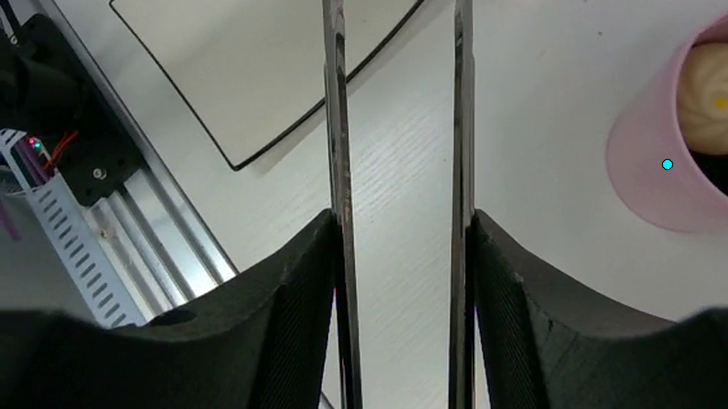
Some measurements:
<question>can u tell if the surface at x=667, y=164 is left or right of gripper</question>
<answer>right</answer>
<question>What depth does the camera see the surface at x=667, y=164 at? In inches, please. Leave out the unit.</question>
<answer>9.6</answer>
